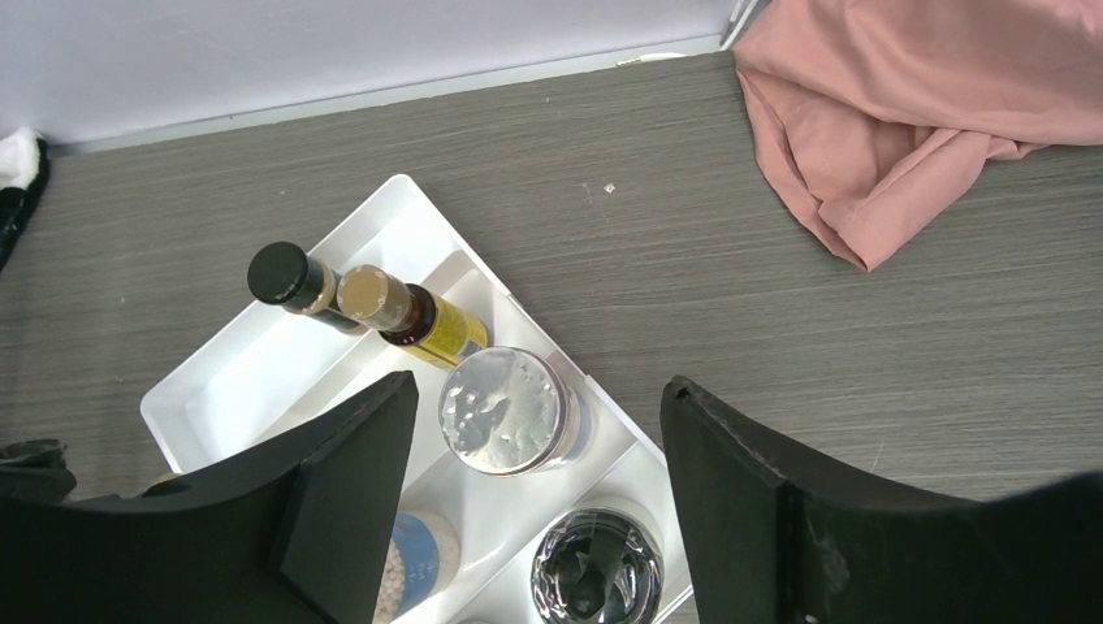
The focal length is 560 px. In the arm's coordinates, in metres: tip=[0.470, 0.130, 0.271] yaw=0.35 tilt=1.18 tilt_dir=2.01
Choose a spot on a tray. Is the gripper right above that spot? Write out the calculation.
Tray: at (277, 367)
Going straight down, the gripper lands at: (612, 450)
Gap right in the picture: about -0.262 m
Gap up in the picture: about 0.067 m
Picture right, in the arm's axes = (cos(yaw), sin(yaw)) = (cos(0.35), sin(0.35)) = (0.939, 0.343)
Picture up, in the arm's axes = (-sin(yaw), cos(yaw)) = (-0.343, 0.939)
Move = gap right * picture right + gap up * picture up = -0.262 * (0.939, 0.343) + 0.067 * (-0.343, 0.939) = (-0.269, -0.027) m
Goal = tip + move = (0.470, 0.130) + (-0.269, -0.027) = (0.201, 0.103) m
Length of the move = sqrt((-0.269)^2 + (-0.027)^2) = 0.270 m
Lined up (within 0.02 m)? 0.270 >= 0.02, so no
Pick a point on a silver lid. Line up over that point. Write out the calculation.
Silver lid: at (504, 395)
Going straight down, the gripper lands at: (612, 450)
Gap right in the picture: about -0.034 m
Gap up in the picture: about 0.014 m
Picture right, in the arm's axes = (cos(yaw), sin(yaw)) = (cos(0.35), sin(0.35)) = (0.939, 0.343)
Picture up, in the arm's axes = (-sin(yaw), cos(yaw)) = (-0.343, 0.939)
Move = gap right * picture right + gap up * picture up = -0.034 * (0.939, 0.343) + 0.014 * (-0.343, 0.939) = (-0.037, 0.001) m
Goal = tip + move = (0.470, 0.130) + (-0.037, 0.001) = (0.433, 0.131) m
Length of the move = sqrt((-0.037)^2 + 0.001^2) = 0.037 m
Lined up to begin with (within 0.02 m)? 0.037 >= 0.02, so no
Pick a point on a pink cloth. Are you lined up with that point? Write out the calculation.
Pink cloth: at (902, 90)
Going straight down, the gripper lands at: (612, 450)
Gap right in the picture: about 0.190 m
Gap up in the picture: about 0.206 m
Picture right, in the arm's axes = (cos(yaw), sin(yaw)) = (cos(0.35), sin(0.35)) = (0.939, 0.343)
Picture up, in the arm's axes = (-sin(yaw), cos(yaw)) = (-0.343, 0.939)
Move = gap right * picture right + gap up * picture up = 0.190 * (0.939, 0.343) + 0.206 * (-0.343, 0.939) = (0.108, 0.259) m
Goal = tip + move = (0.470, 0.130) + (0.108, 0.259) = (0.578, 0.389) m
Length of the move = sqrt(0.108^2 + 0.259^2) = 0.281 m
Lined up (within 0.02 m)? 0.281 >= 0.02, so no
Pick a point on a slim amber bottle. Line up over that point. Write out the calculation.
Slim amber bottle: at (419, 321)
Going straight down, the gripper lands at: (612, 450)
Gap right in the picture: about -0.095 m
Gap up in the picture: about 0.063 m
Picture right, in the arm's axes = (cos(yaw), sin(yaw)) = (cos(0.35), sin(0.35)) = (0.939, 0.343)
Picture up, in the arm's axes = (-sin(yaw), cos(yaw)) = (-0.343, 0.939)
Move = gap right * picture right + gap up * picture up = -0.095 * (0.939, 0.343) + 0.063 * (-0.343, 0.939) = (-0.111, 0.027) m
Goal = tip + move = (0.470, 0.130) + (-0.111, 0.027) = (0.359, 0.157) m
Length of the move = sqrt((-0.111)^2 + 0.027^2) = 0.114 m
Lined up to begin with (within 0.02 m)? 0.114 >= 0.02, so no
